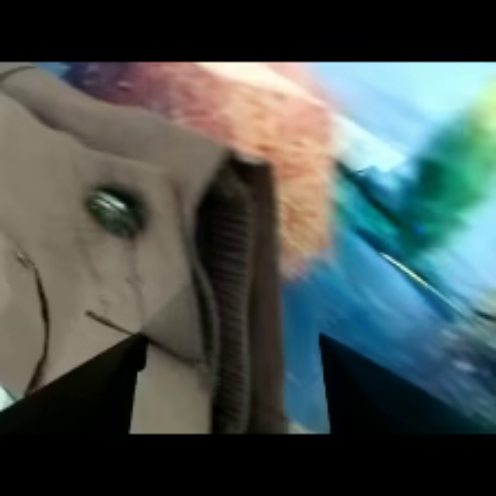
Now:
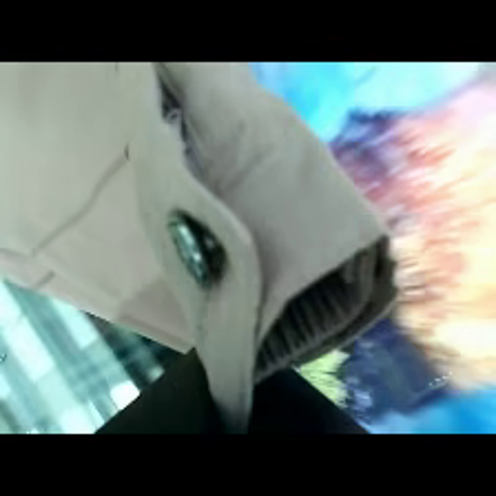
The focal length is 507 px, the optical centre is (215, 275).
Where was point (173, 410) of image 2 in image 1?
on the gripper
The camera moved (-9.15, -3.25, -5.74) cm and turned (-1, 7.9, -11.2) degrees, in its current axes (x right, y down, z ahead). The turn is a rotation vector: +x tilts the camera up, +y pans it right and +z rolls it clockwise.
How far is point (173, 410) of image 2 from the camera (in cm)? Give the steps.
Same point in image 1: it moves with the camera, so can't triangulate
Depth: about 13.3 cm
